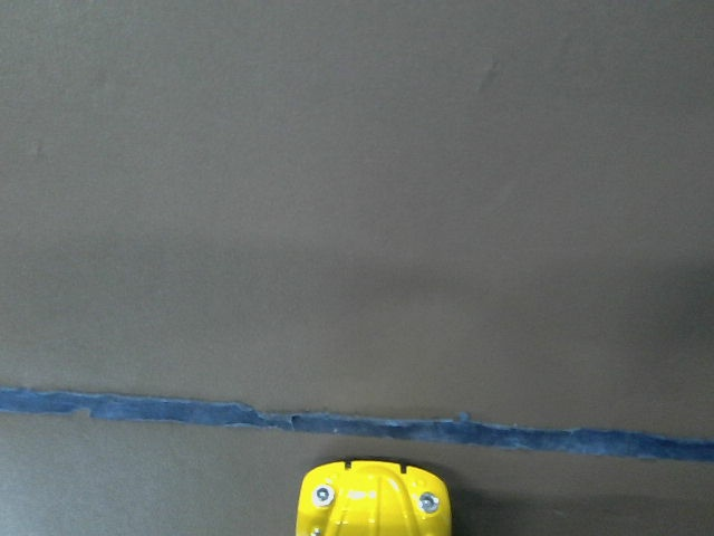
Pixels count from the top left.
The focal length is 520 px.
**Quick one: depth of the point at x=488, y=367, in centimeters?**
16.0 centimeters

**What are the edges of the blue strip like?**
Ragged and torn

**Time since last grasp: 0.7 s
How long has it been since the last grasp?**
0.7 s

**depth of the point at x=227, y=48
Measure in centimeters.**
13.7 centimeters

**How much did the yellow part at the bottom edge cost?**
Can't tell from the photo

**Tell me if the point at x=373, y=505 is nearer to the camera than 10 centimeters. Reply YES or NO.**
NO

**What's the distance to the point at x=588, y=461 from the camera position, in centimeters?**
16.8 centimeters

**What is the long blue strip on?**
A grey-brown surface

